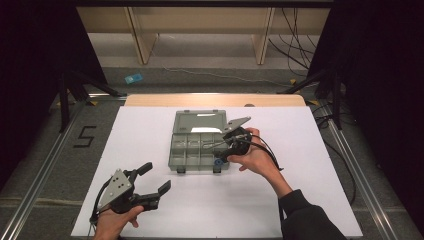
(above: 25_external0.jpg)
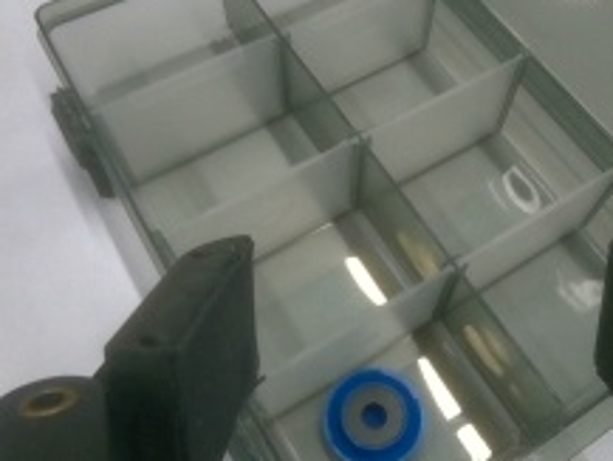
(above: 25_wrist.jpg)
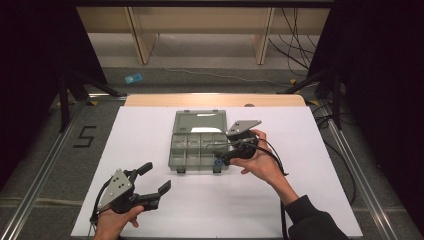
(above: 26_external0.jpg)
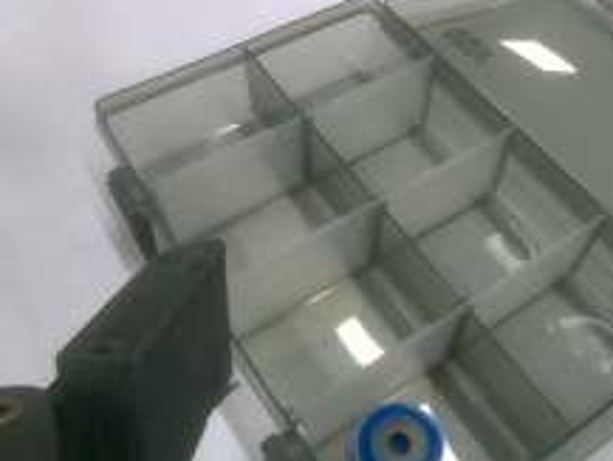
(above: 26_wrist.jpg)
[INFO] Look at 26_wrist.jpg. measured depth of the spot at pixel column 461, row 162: 22 cm
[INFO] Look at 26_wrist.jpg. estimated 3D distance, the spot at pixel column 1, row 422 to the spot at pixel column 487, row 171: 21 cm
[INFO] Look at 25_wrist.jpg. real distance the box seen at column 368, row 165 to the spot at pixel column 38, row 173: 12 cm
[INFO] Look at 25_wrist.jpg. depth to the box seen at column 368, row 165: 18 cm
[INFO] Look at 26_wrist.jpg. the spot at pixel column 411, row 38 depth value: 26 cm
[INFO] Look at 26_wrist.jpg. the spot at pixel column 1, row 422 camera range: 7 cm
